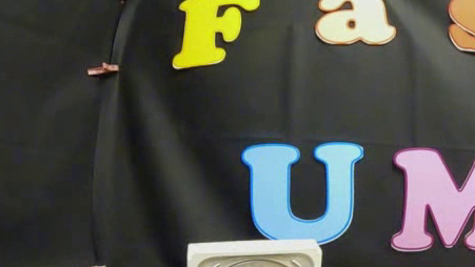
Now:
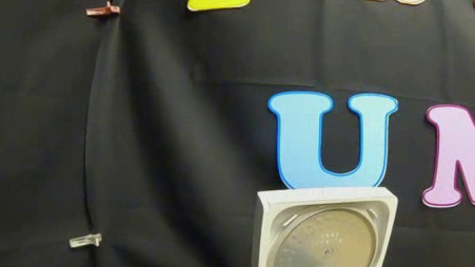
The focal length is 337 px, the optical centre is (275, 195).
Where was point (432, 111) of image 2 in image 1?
[399, 156]
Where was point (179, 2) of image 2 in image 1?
[166, 60]
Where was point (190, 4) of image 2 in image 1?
[174, 63]
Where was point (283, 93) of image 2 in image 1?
[255, 145]
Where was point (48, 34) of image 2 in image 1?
[54, 96]
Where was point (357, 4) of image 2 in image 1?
[325, 50]
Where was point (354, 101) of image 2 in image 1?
[320, 151]
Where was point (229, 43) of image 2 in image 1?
[209, 98]
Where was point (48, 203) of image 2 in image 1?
[59, 239]
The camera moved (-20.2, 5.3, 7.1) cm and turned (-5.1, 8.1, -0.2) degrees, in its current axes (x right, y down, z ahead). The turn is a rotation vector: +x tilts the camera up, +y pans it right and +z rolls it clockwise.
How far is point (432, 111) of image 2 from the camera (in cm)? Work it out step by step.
In image 1: (399, 156)
Lens distortion: too large to triangulate
Depth ≈ 78.1 cm
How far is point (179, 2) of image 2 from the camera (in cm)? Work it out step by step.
In image 1: (166, 60)
Lens distortion: too large to triangulate
Depth ≈ 79.7 cm
